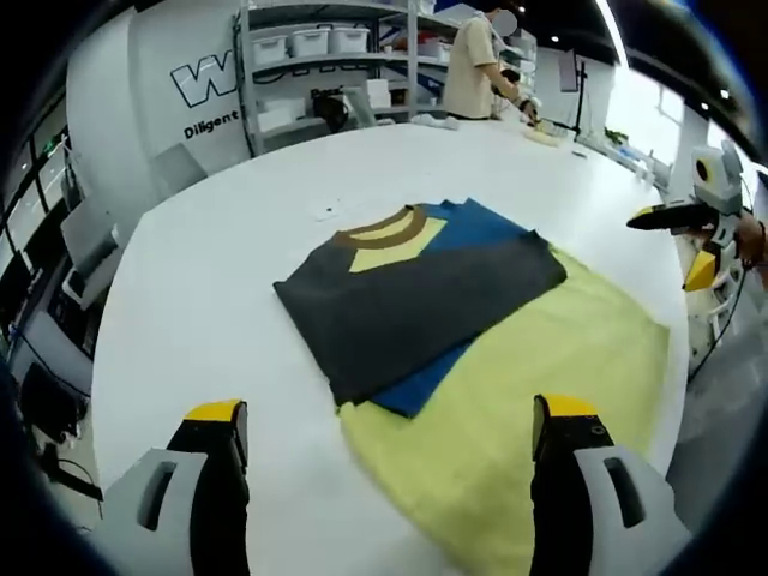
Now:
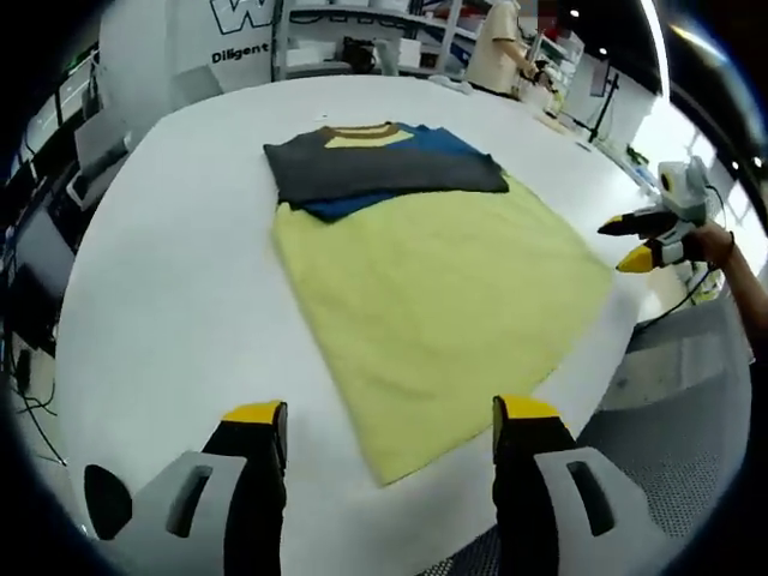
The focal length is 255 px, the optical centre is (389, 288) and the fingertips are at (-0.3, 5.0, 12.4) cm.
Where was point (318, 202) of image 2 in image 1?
[387, 389]
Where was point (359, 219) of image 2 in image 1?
[442, 397]
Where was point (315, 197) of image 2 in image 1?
[379, 383]
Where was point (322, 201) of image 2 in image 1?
[390, 385]
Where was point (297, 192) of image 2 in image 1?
[354, 385]
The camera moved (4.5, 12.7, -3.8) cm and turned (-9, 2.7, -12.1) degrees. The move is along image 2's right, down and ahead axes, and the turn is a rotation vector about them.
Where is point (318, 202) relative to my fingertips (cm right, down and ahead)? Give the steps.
In image 1: (387, 389)
Lens distortion: too large to triangulate
Estimated depth ≈ 23.1 cm
Right of the camera ≈ -6.9 cm
Down from the camera ≈ -8.3 cm
Offset = (right, down, depth) − fingertips = (-6.9, -8.3, 23.1) − (-0.3, 5.0, 12.4) = (-6.6, -13.3, 10.7) cm
Between the fingers? no
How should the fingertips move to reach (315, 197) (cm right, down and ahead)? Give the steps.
In image 1: (379, 383)
Lens distortion: too large to triangulate
Estimated depth ≈ 23.0 cm
Right of the camera ≈ -7.3 cm
Down from the camera ≈ -8.8 cm
Offset = (right, down, depth) − fingertips = (-7.3, -8.8, 23.0) − (-0.3, 5.0, 12.4) = (-7.0, -13.8, 10.6) cm
Between the fingers? no
